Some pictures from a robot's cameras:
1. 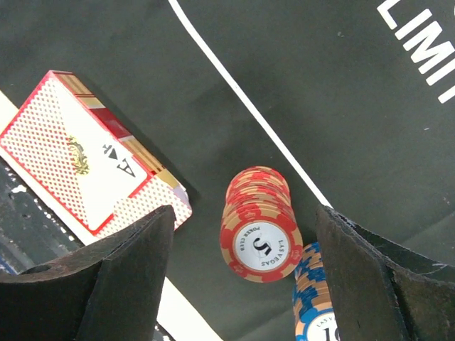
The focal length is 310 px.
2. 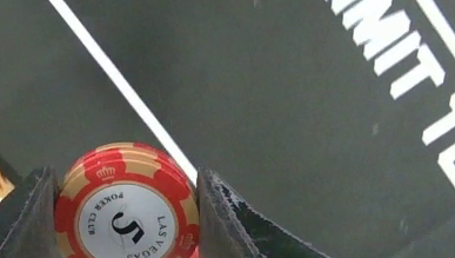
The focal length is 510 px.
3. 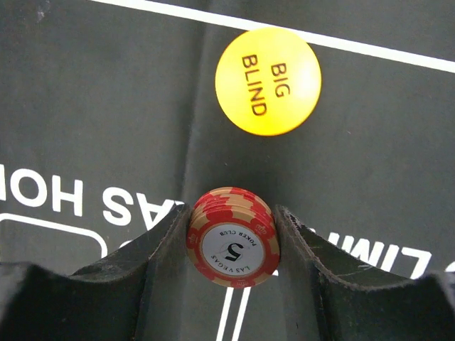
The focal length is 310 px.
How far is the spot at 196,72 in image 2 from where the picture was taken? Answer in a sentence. The camera is 23.1 cm from the spot at 196,72 in image 2.
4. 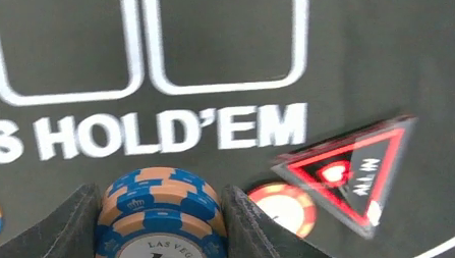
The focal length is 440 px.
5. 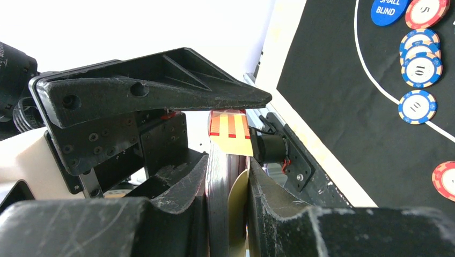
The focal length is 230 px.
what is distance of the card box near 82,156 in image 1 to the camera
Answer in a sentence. That's 20.3 cm.
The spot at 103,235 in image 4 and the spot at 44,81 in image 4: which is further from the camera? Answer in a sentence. The spot at 44,81 in image 4, it's more distant.
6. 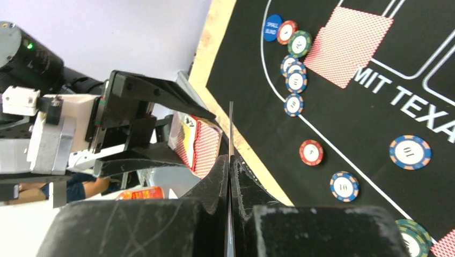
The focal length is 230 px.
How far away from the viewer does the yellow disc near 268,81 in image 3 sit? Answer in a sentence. It's roughly 14.3 cm from the lens.
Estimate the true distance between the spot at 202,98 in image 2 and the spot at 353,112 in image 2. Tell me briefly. About 6.8 cm.
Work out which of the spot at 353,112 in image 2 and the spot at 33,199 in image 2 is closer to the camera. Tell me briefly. The spot at 33,199 in image 2.
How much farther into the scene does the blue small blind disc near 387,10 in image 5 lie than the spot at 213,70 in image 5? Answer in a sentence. The blue small blind disc near 387,10 in image 5 is farther by 12.6 cm.
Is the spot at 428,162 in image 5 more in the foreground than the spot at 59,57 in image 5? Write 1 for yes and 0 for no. 1
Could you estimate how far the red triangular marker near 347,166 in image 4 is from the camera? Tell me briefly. Around 23.5 cm.
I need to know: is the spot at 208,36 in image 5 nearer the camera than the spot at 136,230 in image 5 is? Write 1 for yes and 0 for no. 0
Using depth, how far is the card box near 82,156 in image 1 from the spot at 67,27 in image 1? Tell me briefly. Around 8.5 cm.
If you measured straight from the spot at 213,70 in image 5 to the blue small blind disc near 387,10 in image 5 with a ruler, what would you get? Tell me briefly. About 27.1 cm, straight-line.
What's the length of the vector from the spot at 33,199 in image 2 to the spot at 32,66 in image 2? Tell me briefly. 13.3 cm
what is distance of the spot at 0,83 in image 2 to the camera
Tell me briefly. Around 22.0 cm.
